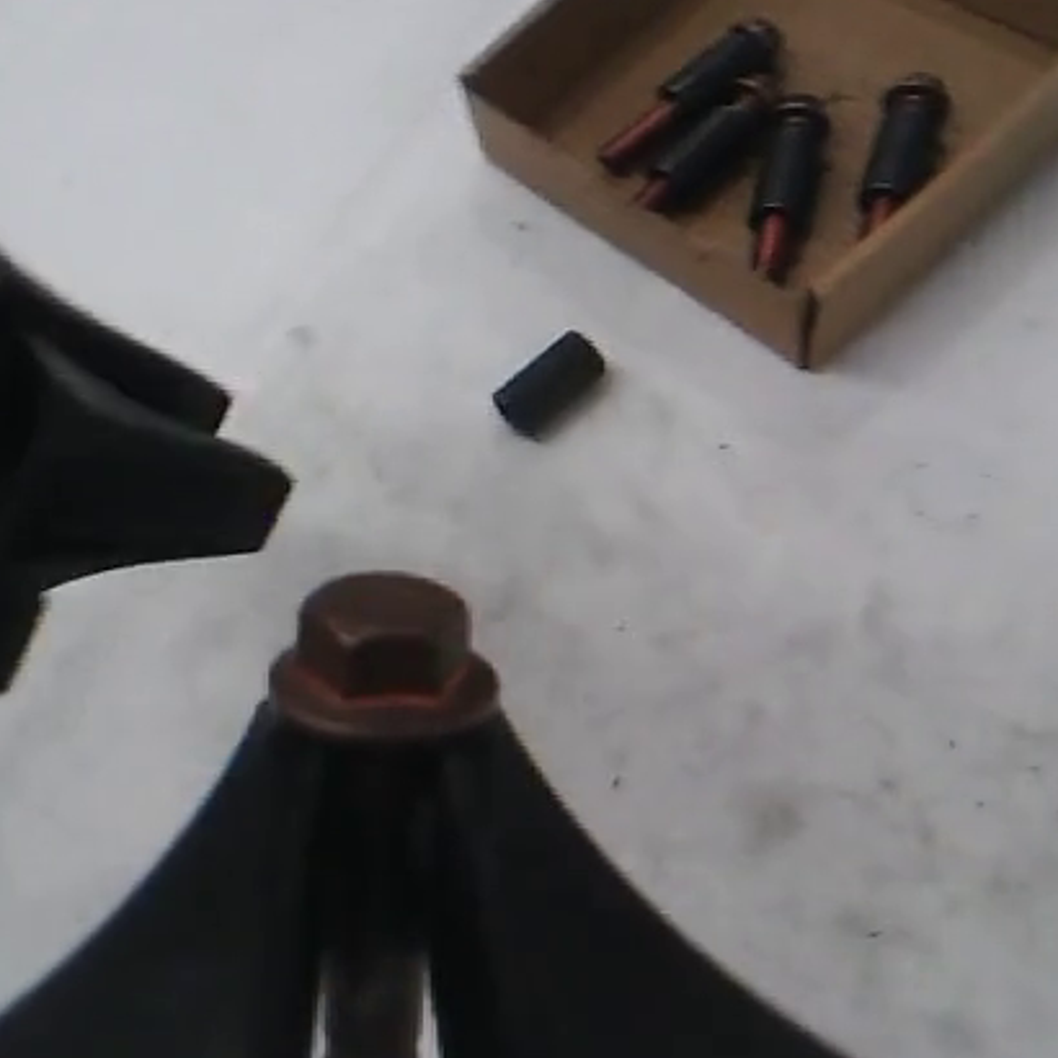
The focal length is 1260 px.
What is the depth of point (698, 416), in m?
0.39
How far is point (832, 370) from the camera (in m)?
0.39
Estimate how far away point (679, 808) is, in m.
0.33
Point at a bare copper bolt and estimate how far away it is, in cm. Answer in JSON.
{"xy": [385, 664], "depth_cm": 11.1}
